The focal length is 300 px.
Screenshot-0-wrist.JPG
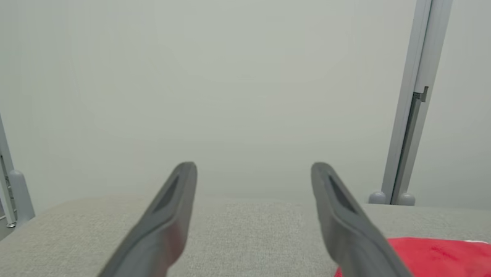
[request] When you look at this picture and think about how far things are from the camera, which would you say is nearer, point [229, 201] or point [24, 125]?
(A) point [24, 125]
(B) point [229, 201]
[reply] B
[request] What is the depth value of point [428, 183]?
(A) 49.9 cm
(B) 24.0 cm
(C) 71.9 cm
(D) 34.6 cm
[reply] C
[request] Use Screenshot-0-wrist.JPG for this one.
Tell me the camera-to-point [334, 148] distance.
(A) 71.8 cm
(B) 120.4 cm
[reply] A
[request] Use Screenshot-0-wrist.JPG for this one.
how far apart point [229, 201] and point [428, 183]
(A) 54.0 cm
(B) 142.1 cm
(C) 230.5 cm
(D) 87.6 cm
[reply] A
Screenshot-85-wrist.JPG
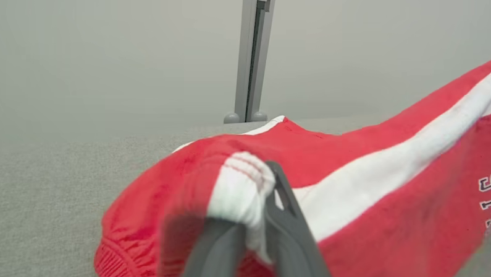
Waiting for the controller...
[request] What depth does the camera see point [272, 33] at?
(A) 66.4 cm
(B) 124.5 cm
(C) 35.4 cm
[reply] A
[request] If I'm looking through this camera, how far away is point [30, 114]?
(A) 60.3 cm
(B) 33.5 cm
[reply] A
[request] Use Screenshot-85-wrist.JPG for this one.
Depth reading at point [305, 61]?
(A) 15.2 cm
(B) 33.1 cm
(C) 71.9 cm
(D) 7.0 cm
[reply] C
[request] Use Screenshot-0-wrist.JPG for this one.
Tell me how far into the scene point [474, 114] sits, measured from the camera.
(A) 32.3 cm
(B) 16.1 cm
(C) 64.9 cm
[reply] C
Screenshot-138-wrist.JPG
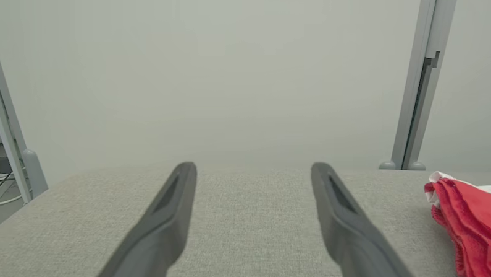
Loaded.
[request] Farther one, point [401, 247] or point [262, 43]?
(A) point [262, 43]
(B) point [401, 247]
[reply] A
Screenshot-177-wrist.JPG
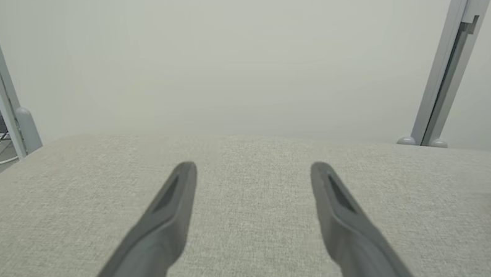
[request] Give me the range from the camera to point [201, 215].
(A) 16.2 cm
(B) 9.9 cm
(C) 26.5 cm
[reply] C
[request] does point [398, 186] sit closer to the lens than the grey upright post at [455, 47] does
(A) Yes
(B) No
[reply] A
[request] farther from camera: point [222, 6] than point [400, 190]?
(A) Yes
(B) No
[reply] A
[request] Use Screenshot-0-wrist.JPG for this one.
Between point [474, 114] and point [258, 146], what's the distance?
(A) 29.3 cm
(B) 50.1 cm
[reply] B
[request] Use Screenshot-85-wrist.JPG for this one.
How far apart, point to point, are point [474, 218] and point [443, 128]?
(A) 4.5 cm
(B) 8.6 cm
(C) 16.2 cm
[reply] B
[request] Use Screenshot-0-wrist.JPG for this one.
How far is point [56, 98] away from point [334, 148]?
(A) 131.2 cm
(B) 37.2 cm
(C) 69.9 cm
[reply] C
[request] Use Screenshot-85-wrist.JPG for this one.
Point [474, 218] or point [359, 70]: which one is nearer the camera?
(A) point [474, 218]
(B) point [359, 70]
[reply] A
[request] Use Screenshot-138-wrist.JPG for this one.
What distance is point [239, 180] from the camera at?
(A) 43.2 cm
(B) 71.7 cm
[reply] A
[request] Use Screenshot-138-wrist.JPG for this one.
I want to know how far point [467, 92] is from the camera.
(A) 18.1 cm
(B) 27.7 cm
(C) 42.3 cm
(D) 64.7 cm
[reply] D
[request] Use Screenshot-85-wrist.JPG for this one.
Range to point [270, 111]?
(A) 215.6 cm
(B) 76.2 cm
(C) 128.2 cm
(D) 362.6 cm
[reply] B
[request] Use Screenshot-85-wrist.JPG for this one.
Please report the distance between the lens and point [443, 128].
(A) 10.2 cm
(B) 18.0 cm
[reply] B
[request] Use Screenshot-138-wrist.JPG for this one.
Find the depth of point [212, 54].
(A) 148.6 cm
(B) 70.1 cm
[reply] B
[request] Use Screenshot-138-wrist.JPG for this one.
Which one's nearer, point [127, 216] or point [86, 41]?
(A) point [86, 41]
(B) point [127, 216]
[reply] B
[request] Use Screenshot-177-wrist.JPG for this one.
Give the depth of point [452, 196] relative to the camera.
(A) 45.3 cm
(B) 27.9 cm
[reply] B
